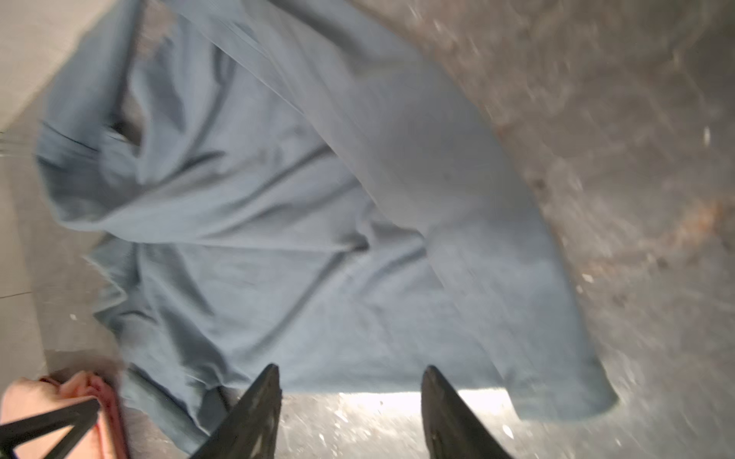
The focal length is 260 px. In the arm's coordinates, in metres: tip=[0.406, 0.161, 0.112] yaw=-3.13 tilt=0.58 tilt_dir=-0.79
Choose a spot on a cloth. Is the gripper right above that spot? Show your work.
Cloth: pixel (317, 214)
Where the gripper would land: (407, 295)
Error right in the picture ≈ -0.072 m
Error up in the picture ≈ 0.055 m
Picture right, in the arm's axes = (cos(yaw), sin(yaw)) = (cos(-3.13), sin(-3.13)) = (-1.000, -0.012)
Picture up, in the arm's axes = (-sin(yaw), cos(yaw)) = (0.012, -1.000)
Move = error right × picture right + error up × picture up = -0.072 × (-1.000, -0.012) + 0.055 × (0.012, -1.000) = (0.073, -0.054) m
Target = tip + move = (0.406, 0.161) + (0.073, -0.054) = (0.479, 0.107) m
Length of the move = √(0.073² + (-0.054)²) = 0.091 m
Lined up (within 0.02 m)? 0.091 ≥ 0.02, so no
